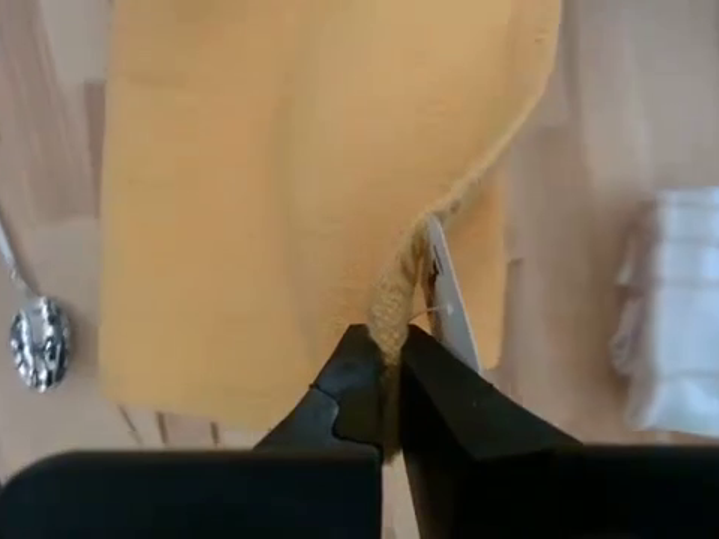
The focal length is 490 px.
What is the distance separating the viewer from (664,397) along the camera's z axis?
11.83 inches

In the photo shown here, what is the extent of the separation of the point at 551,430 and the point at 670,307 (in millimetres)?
290

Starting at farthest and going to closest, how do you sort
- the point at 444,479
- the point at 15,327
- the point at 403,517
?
the point at 403,517 → the point at 15,327 → the point at 444,479

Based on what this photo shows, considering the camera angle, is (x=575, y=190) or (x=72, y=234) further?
(x=575, y=190)

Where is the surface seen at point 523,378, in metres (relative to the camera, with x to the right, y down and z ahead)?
(0.116, 0.077, 0.348)

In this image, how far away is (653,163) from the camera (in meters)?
0.35

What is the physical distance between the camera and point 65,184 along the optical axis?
0.27 metres

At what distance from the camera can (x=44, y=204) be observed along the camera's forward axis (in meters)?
0.27

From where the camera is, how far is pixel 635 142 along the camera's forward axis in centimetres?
34.2

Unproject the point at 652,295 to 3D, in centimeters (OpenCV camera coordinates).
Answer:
(18.4, 1.7, 31.0)

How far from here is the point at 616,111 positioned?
1.102ft

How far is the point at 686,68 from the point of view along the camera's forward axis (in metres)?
0.34

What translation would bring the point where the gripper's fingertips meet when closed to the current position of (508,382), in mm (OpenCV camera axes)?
(99, 61, 237)

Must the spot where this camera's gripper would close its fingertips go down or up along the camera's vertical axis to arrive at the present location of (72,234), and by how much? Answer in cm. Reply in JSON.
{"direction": "up", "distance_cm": 4.0}

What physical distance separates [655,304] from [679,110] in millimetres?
145

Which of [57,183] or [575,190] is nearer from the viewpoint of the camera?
[57,183]

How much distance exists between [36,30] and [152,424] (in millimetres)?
240

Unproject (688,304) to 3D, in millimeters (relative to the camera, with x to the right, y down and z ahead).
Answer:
(200, 21, 301)

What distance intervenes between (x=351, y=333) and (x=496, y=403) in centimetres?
3.8

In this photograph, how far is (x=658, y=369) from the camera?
0.30 meters

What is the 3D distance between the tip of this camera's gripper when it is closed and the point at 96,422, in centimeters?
26.0

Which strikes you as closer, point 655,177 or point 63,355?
point 63,355

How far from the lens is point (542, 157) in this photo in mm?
330

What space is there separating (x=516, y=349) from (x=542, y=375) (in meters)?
0.03

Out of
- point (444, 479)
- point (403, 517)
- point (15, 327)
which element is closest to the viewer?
point (444, 479)

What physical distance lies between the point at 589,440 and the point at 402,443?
33.2 cm

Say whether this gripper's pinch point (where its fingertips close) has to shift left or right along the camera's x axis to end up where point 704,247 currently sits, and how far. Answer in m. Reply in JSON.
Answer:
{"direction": "right", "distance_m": 0.201}
